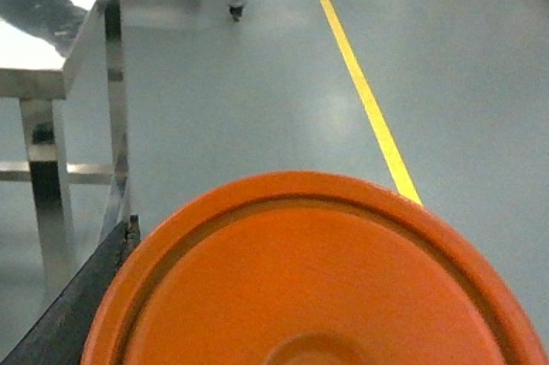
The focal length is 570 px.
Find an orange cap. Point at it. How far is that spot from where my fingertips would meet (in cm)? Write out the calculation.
Where the fingertips would meet: pixel (240, 238), depth ≈ 10.1 cm
Orange cap: pixel (320, 324), depth ≈ 6.5 cm
Forward = object depth − fingertip depth = 6.5 − 10.1 = -3.6 cm
Right of the fingertips ≈ 0.6 cm
Down from the fingertips ≈ 0.2 cm
Distance = √(forward² + right² + down²) = √((-3.6)² + 0.6² + 0.2²) = 3.7 cm
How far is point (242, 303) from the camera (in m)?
0.066
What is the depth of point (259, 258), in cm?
6.8
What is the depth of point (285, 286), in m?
0.066
